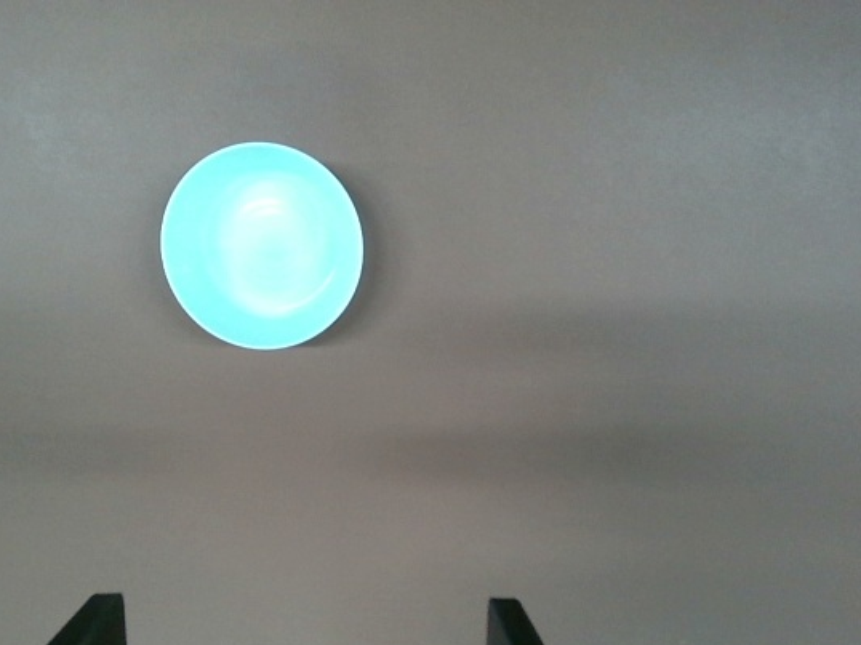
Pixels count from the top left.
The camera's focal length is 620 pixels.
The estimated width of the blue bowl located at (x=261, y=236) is 12.0 cm.
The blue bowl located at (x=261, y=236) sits 40.1 cm from the camera.
